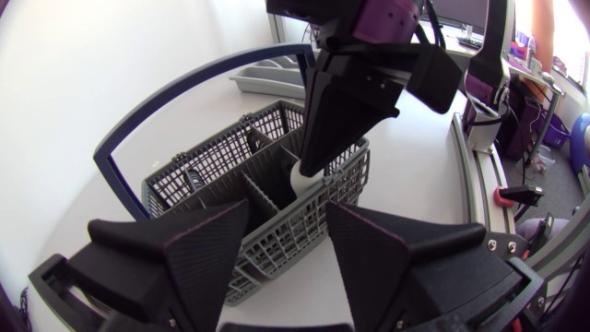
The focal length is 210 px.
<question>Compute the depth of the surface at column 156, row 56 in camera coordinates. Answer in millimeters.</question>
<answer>The camera is separated from the surface at column 156, row 56 by 610 mm.</answer>
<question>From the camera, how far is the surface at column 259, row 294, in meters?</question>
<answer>The camera is separated from the surface at column 259, row 294 by 0.202 m.</answer>
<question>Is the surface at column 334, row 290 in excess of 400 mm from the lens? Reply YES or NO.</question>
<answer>NO</answer>
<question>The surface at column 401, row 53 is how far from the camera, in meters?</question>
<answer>Looking through the camera, the surface at column 401, row 53 is about 0.071 m away.</answer>
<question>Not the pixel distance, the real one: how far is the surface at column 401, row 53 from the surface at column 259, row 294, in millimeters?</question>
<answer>The distance of the surface at column 401, row 53 from the surface at column 259, row 294 is about 260 mm.</answer>
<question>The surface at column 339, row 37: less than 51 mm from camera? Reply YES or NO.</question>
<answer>NO</answer>
